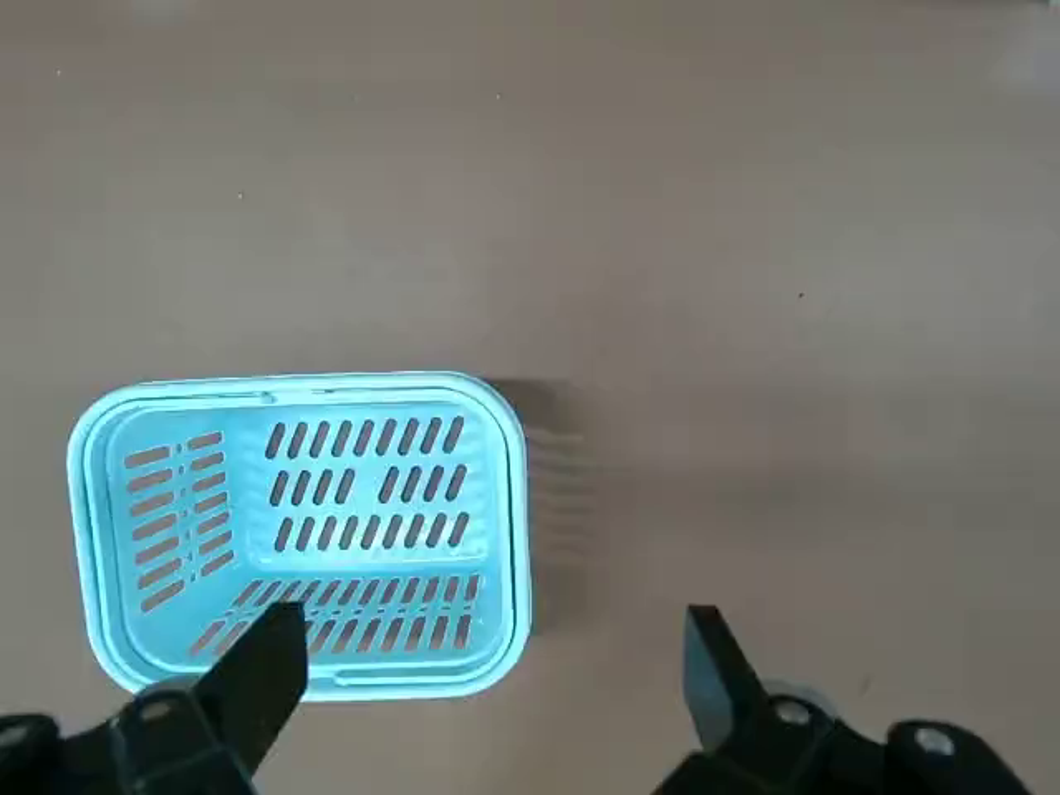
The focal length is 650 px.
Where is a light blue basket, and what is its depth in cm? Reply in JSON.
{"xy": [361, 497], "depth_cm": 63.0}
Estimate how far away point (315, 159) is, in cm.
59.7
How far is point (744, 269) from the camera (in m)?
0.60
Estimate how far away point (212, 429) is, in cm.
59.0
